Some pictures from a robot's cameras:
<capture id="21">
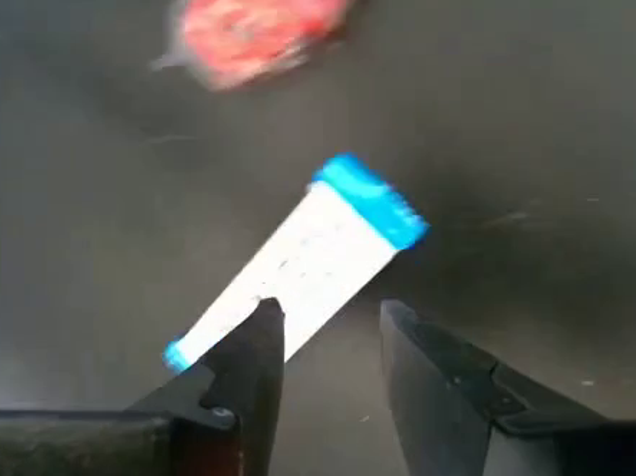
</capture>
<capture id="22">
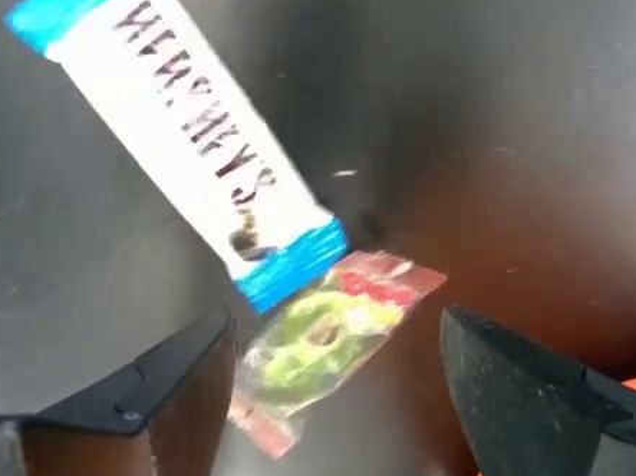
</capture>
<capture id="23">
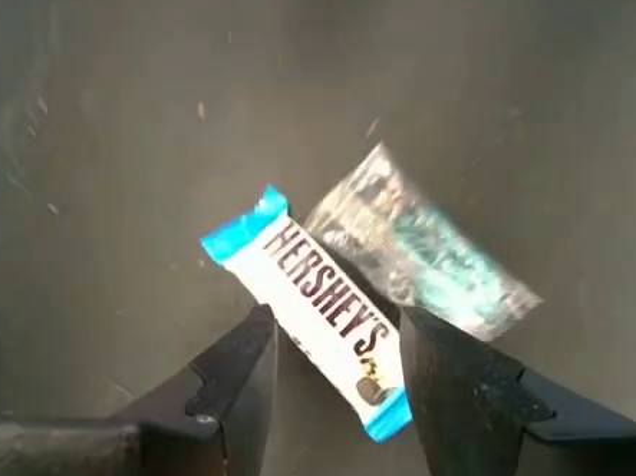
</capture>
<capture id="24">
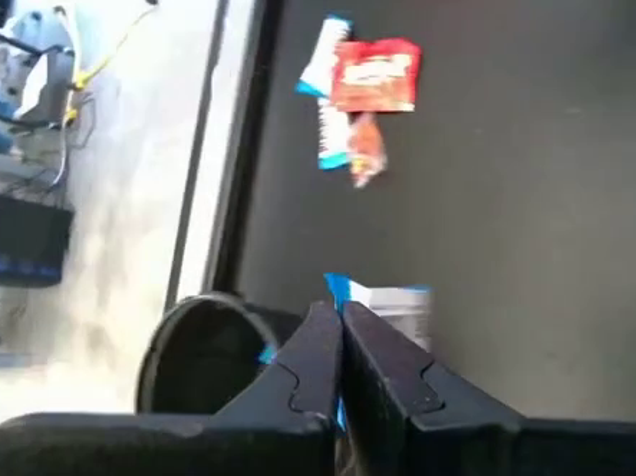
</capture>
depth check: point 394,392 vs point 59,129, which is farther I think point 59,129.
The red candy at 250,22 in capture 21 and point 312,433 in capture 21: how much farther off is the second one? By about 2.1 centimeters.
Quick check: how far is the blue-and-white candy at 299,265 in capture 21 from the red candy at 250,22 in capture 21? They're about 7.1 centimeters apart.
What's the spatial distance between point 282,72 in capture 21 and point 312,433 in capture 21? That's roughly 11.6 centimeters.
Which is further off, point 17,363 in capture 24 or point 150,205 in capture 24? Point 17,363 in capture 24 sits farther back.
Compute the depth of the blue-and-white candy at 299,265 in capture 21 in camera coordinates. Close to 13.7 centimeters.
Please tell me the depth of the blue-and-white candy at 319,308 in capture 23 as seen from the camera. Approximately 16.2 centimeters.
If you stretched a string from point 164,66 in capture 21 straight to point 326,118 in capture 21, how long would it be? That's roughly 5.8 centimeters.
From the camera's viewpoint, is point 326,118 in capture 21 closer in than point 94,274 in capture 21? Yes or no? yes
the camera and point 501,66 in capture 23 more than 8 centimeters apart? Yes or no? yes
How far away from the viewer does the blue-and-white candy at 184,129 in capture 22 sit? Maybe 11.2 centimeters.
